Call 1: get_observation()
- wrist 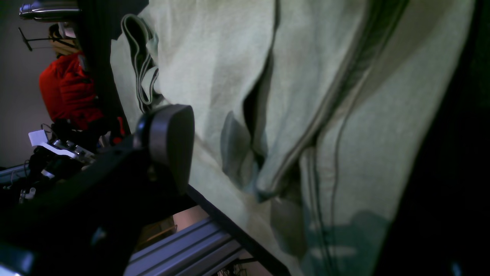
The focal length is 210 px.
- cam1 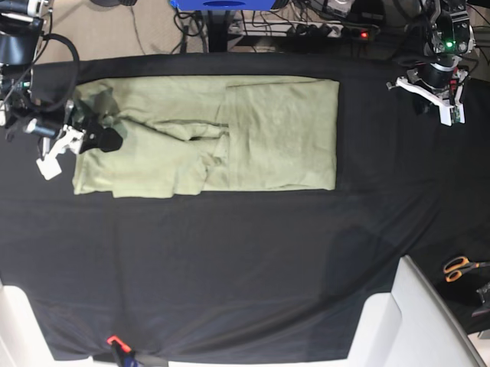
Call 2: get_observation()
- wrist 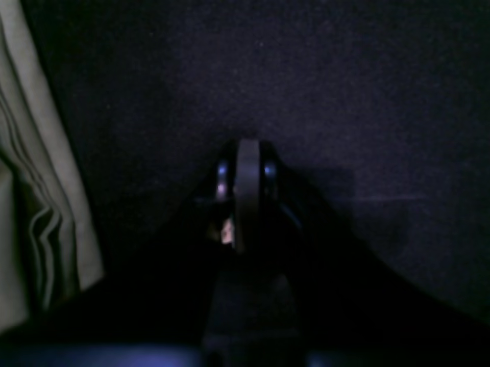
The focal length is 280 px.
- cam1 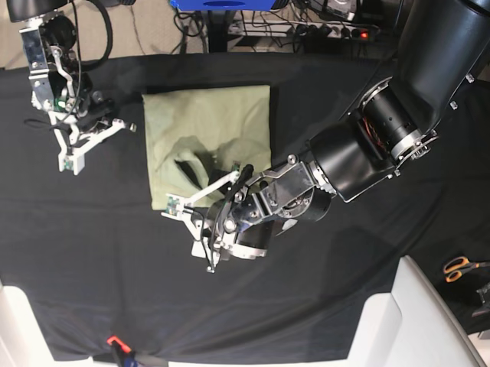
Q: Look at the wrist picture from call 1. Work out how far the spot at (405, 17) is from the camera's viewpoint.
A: 0.063 metres
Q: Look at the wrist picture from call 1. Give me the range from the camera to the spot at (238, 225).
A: 0.196 metres
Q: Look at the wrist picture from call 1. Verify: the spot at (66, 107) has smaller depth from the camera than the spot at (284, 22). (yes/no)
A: no
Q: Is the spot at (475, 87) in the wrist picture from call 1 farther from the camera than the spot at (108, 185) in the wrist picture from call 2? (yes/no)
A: no
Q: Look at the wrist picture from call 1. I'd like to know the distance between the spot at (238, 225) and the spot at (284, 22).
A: 0.168 metres
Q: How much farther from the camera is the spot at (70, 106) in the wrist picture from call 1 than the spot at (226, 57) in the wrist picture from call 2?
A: 1.149 metres
